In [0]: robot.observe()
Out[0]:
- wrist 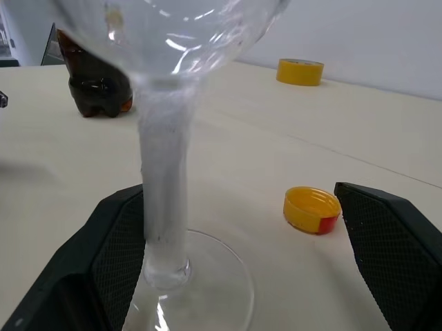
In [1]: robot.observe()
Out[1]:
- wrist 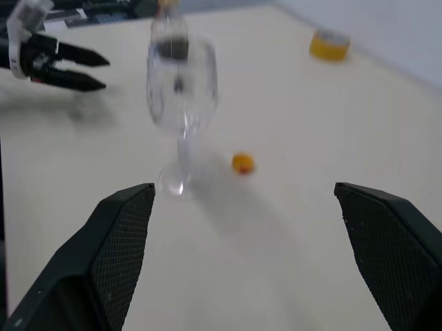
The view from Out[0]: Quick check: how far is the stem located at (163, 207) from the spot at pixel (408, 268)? Around 64 millimetres.
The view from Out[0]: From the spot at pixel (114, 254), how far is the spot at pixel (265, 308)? Around 67 millimetres.
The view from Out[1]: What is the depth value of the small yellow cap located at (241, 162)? Around 374 millimetres.
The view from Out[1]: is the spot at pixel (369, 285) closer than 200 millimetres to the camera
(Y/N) Y.
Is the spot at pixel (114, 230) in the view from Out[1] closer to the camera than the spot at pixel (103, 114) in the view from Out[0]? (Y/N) Y.
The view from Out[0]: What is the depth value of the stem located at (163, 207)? Around 79 millimetres.
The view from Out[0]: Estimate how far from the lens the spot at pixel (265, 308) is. Around 104 millimetres.
